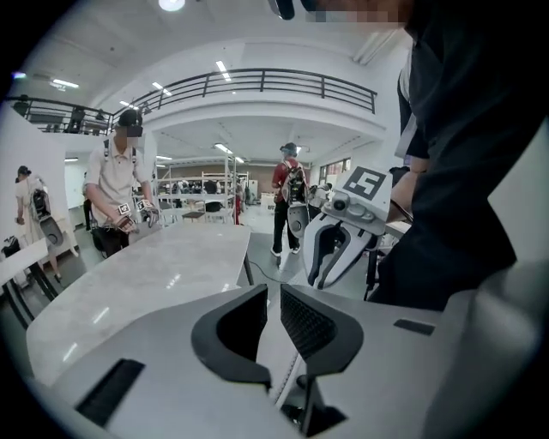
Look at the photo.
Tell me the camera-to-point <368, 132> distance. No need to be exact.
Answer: 2.0 metres
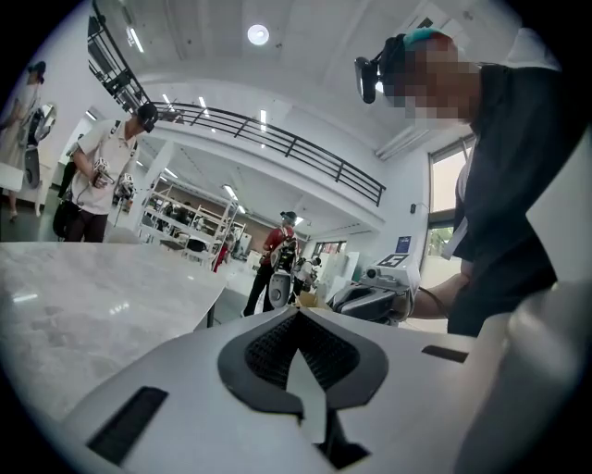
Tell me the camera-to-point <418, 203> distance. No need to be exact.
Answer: 2.3 metres
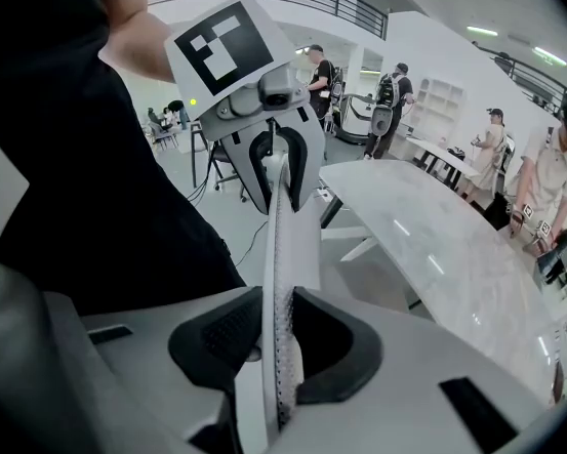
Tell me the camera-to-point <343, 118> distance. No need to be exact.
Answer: 2.9 metres
